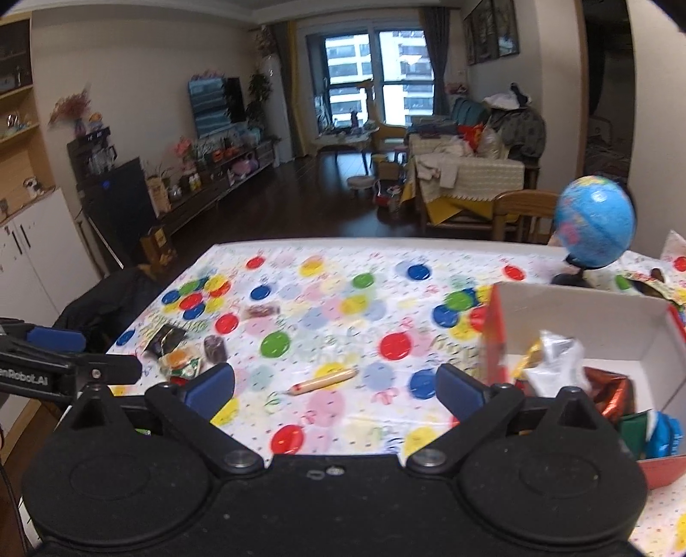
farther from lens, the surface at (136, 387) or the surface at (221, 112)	surface at (221, 112)
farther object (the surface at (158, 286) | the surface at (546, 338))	surface at (158, 286)
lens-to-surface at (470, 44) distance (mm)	2726
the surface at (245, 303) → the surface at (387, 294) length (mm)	235
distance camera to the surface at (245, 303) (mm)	524
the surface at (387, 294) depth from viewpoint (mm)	501
